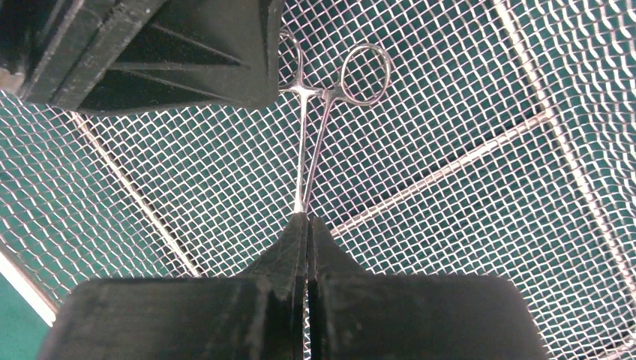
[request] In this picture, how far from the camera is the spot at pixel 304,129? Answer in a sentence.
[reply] From where the picture was taken, the spot at pixel 304,129 is about 0.17 meters away.
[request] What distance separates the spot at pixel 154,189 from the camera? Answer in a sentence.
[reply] The spot at pixel 154,189 appears at a camera distance of 0.18 meters.
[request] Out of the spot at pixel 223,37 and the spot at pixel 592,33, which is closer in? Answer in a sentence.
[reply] Between the spot at pixel 223,37 and the spot at pixel 592,33, the one that comes first in depth is the spot at pixel 223,37.
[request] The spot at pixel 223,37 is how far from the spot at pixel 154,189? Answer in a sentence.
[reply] From the spot at pixel 154,189 to the spot at pixel 223,37 it is 0.11 meters.
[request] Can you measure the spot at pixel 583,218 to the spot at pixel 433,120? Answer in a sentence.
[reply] The straight-line distance between the spot at pixel 583,218 and the spot at pixel 433,120 is 0.10 meters.
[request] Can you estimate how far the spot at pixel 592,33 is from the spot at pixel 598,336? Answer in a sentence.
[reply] The 3D distance between the spot at pixel 598,336 and the spot at pixel 592,33 comes to 0.18 meters.
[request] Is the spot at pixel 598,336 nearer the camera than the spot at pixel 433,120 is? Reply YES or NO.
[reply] NO
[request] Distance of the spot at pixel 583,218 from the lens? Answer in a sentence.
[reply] In this image, the depth of the spot at pixel 583,218 is roughly 0.18 meters.
